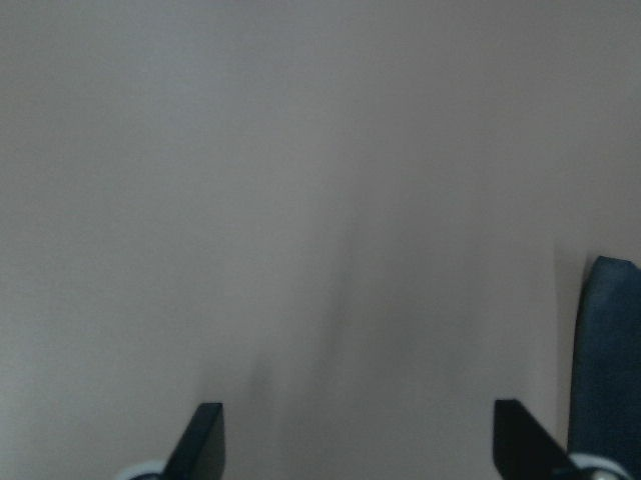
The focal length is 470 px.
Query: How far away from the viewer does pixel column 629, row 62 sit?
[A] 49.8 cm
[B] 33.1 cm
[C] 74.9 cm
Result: B
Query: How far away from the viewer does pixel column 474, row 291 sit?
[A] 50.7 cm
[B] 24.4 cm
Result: B
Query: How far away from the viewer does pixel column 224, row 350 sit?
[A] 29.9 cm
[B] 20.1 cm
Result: B
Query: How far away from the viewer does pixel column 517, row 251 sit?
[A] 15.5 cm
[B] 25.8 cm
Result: B
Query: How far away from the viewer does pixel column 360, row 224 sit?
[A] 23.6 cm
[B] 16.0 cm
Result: A
